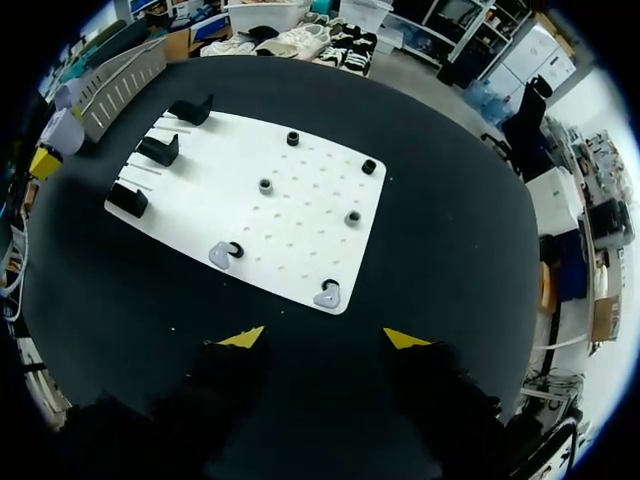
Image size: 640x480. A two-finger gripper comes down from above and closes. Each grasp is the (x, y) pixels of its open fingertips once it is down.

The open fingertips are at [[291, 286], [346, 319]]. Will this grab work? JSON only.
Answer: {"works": true}

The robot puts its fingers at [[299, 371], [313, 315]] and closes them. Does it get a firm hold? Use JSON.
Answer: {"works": false, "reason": "misses"}

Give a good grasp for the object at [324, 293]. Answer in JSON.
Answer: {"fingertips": [[319, 320], [324, 271]]}

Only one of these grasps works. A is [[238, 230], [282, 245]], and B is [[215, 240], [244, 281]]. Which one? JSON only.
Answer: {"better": "B", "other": "misses"}

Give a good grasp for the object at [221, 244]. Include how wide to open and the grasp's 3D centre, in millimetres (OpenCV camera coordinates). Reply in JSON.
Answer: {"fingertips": [[211, 247], [251, 266]], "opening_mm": 38, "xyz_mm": [-73, 4, 153]}

